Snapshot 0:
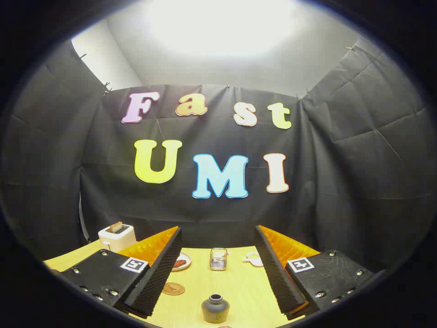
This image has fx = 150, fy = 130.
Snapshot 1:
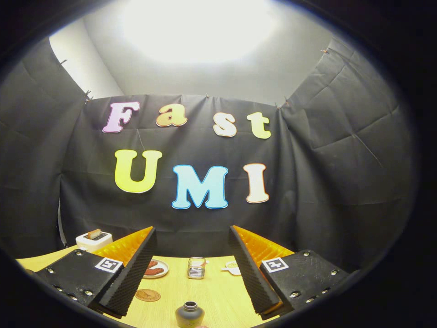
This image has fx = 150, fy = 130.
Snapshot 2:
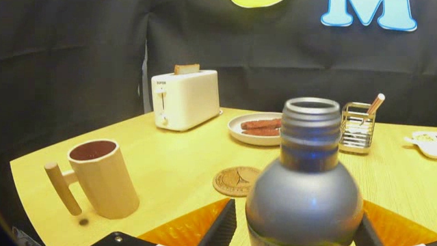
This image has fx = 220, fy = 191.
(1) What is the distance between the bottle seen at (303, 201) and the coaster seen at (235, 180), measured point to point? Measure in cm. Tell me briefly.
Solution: 26.1 centimetres or so.
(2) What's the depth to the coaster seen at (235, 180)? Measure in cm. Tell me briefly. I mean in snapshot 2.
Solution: Roughly 33.6 centimetres from the viewpoint.
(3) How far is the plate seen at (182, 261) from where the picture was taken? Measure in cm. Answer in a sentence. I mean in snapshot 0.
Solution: It's about 50.4 centimetres away.
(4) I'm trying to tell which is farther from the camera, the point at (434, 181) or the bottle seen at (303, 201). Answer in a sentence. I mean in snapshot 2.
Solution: That would be the point at (434, 181).
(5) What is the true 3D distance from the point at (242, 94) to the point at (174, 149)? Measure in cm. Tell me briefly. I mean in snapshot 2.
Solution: Looks like 45.1 centimetres.
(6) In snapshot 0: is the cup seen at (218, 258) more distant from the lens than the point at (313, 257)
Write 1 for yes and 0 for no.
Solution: 1
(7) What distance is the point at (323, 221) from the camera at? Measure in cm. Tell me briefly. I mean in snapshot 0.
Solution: Looks like 65.0 centimetres.
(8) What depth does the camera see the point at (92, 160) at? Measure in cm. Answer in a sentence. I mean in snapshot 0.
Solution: I'd estimate 82.4 centimetres.
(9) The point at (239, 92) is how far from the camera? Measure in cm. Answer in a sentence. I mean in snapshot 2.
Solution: The depth is 86.3 centimetres.
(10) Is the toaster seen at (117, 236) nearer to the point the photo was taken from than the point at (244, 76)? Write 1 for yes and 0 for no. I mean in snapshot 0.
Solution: 1
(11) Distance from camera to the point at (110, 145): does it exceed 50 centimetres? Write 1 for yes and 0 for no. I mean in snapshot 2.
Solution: 0
